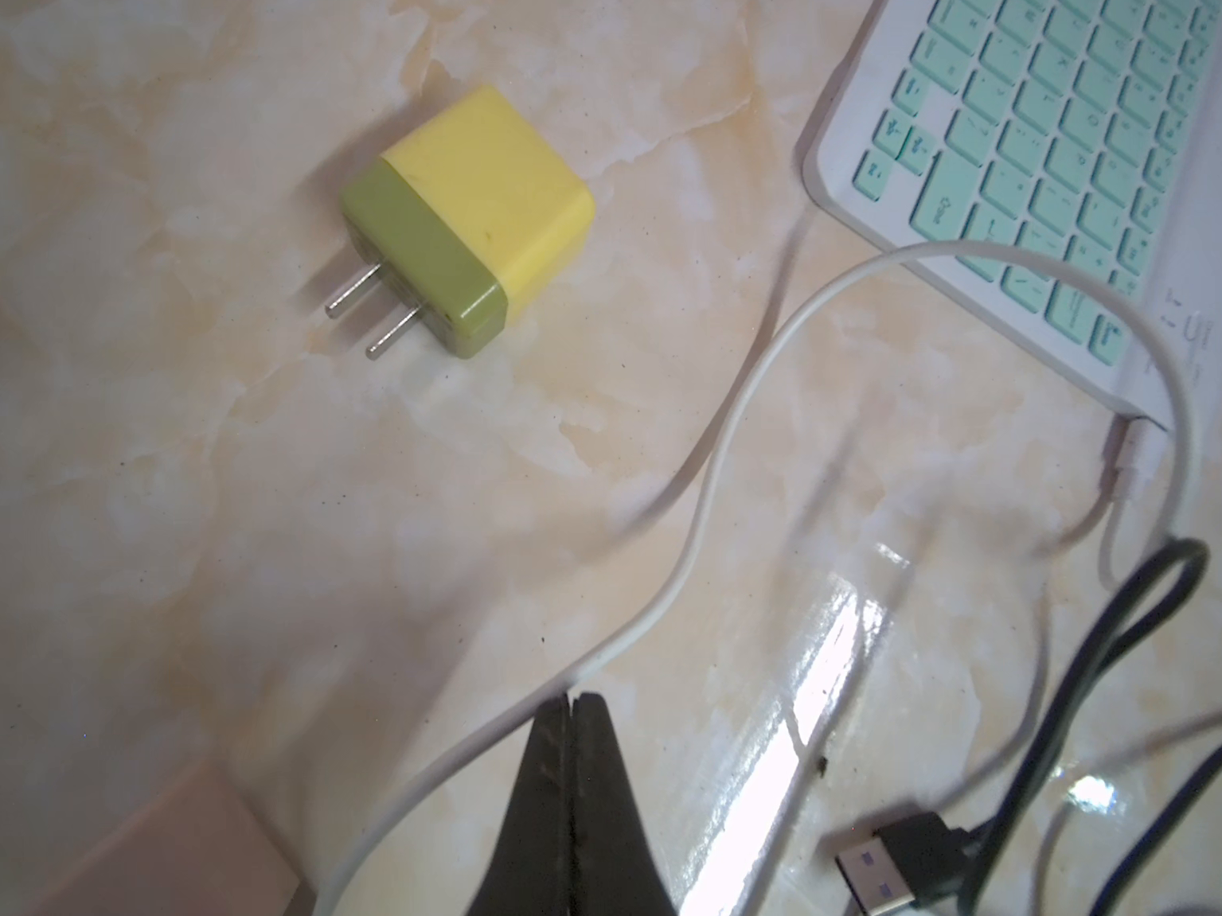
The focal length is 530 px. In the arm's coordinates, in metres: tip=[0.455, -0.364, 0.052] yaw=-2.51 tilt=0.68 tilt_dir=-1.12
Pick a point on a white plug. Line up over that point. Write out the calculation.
White plug: at (1130, 442)
Going straight down, the gripper lands at: (542, 681)
Error right in the image: about 0.185 m
Error up in the image: about 0.058 m
Image right, in the arm's axes = (cos(yaw), sin(yaw)) = (cos(-2.51), sin(-2.51)) = (-0.807, -0.590)
Image up, in the arm's axes = (-sin(yaw), cos(yaw)) = (0.590, -0.807)
Move = error right * image right + error up * image up = 0.185 * (-0.807, -0.590) + 0.058 * (0.590, -0.807) = (-0.115, -0.156) m
Target = tip + move = (0.455, -0.364) + (-0.115, -0.156) = (0.340, -0.520) m
Length of the move = sqrt((-0.115)^2 + (-0.156)^2) = 0.194 m
Lined up already (within 0.02 m)? 0.194 >= 0.02, so no
